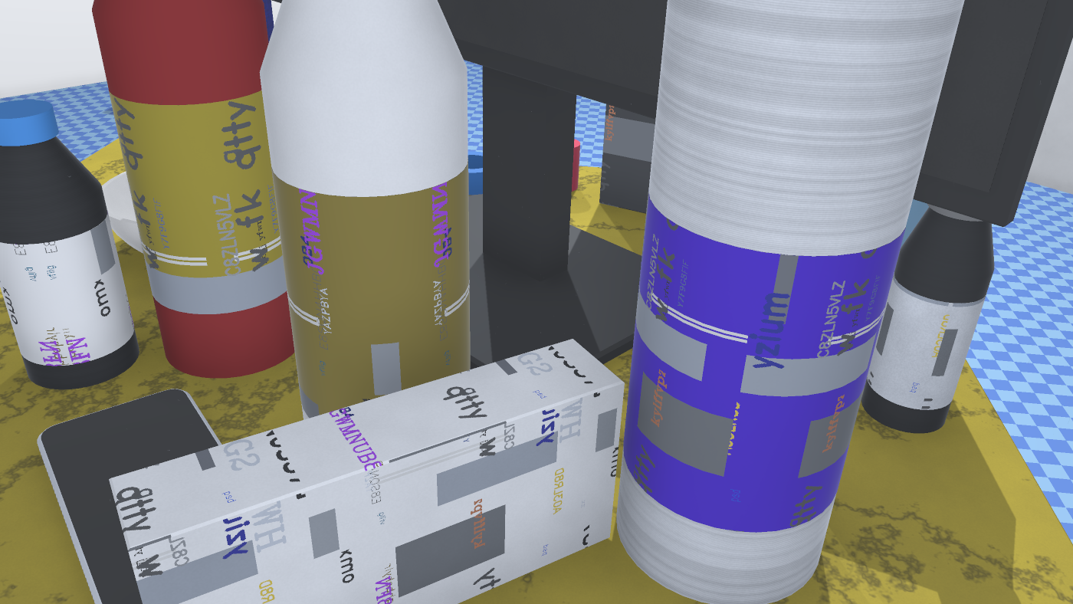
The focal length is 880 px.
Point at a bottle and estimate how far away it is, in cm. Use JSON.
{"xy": [58, 257], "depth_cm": 42.6}
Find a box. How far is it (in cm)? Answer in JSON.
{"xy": [388, 493], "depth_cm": 29.8}
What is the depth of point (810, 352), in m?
0.289
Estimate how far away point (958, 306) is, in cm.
41.1
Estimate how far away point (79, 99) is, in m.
3.047
